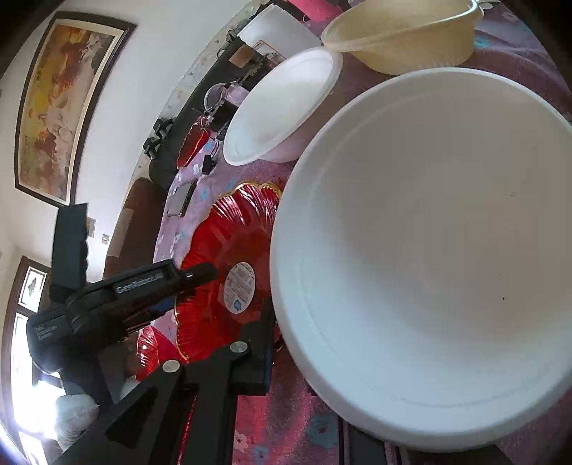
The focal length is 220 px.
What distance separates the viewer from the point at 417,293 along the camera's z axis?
0.271 ft

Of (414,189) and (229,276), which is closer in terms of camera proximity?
(414,189)

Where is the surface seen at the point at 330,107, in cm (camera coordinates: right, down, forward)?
(3.3, -9.4, 12.4)

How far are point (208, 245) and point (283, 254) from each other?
135 mm

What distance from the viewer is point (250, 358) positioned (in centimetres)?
7.3

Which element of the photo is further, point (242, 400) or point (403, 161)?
point (242, 400)

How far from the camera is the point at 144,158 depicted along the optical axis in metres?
1.454

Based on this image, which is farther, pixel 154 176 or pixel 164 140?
pixel 154 176

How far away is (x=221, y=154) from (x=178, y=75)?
1.382 metres

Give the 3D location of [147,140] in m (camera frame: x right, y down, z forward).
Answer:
(-1.024, -0.814, 1.306)

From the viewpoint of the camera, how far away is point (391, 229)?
94mm

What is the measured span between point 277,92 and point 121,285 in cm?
21.6

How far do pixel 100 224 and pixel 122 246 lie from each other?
1.176 meters

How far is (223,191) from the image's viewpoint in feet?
0.903

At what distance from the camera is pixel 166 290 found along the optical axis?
0.138 m

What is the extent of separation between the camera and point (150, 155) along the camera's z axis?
1.326 metres

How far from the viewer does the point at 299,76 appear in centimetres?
16.1

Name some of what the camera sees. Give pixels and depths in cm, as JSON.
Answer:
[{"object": "big white bowl", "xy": [429, 249], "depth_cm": 8.2}]
